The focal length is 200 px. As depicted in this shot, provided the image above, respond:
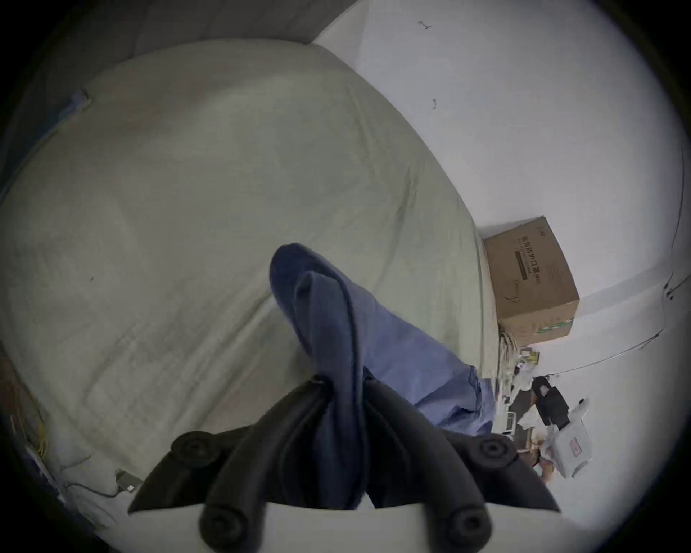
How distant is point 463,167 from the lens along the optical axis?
863 mm

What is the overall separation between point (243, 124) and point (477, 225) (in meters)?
1.365

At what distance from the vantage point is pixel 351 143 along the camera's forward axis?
0.310 meters

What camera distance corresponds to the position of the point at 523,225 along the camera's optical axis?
38.48 inches

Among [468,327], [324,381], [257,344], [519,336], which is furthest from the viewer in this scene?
[519,336]

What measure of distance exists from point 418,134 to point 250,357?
3.582 ft

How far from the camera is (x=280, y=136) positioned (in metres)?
0.204

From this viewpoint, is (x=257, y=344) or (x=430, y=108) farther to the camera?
(x=430, y=108)

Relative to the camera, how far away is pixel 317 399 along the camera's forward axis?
74 millimetres

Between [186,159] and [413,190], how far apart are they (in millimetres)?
446

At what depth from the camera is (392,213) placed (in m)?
0.329

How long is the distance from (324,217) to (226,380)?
18.0 centimetres

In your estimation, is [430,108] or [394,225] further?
[430,108]

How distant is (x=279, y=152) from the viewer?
0.197 metres

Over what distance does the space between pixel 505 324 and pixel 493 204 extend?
0.697 m

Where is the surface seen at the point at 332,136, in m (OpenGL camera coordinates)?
(-0.022, 0.226, -0.277)

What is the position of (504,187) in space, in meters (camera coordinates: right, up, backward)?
(0.890, 0.503, -0.848)

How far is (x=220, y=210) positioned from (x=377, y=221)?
0.211 meters

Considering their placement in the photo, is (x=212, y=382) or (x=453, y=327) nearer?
(x=212, y=382)

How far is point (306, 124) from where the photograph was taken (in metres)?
0.244

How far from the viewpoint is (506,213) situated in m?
0.971

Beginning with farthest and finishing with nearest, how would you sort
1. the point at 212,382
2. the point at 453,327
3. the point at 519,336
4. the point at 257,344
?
the point at 519,336 → the point at 453,327 → the point at 257,344 → the point at 212,382

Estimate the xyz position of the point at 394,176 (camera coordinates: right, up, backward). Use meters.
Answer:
(0.100, 0.209, -0.384)
